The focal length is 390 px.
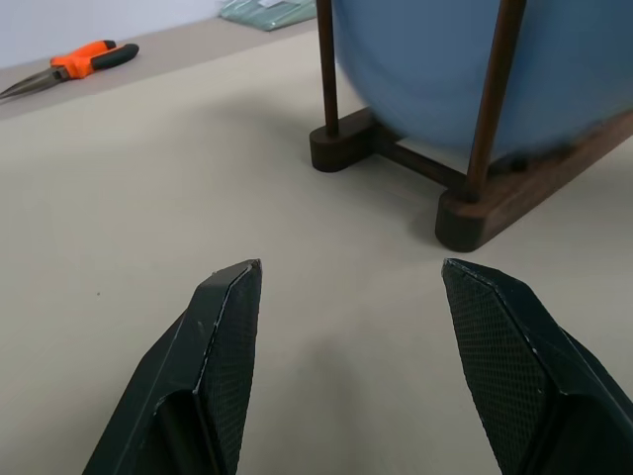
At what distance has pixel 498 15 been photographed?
4.82 inches

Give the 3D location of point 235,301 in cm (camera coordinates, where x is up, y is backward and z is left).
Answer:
(-1.3, -7.9, 1.7)

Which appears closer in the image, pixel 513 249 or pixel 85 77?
pixel 513 249

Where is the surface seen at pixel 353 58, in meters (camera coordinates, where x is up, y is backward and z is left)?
(0.092, -0.198, -0.018)

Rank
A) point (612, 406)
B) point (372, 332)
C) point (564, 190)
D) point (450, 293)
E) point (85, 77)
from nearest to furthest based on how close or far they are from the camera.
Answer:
point (612, 406), point (450, 293), point (372, 332), point (564, 190), point (85, 77)

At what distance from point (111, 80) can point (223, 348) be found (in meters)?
0.451

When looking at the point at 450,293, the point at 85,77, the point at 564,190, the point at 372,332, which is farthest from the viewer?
the point at 85,77

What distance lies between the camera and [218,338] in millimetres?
67

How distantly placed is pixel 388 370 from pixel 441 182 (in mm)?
110

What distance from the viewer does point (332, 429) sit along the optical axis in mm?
112

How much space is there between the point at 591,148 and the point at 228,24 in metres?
0.528

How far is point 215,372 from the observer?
6.5 cm

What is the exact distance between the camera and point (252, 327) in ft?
0.303

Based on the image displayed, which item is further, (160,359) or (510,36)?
(510,36)

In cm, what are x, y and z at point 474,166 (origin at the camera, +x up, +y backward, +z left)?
(3.0, -16.0, -6.5)

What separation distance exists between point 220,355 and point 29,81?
0.485 metres

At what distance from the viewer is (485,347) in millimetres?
80

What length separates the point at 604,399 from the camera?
5.7cm

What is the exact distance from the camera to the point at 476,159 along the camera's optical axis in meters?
0.158

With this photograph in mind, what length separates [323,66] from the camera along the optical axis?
21.1 centimetres

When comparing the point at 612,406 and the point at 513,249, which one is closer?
the point at 612,406

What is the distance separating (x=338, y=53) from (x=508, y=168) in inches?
4.16
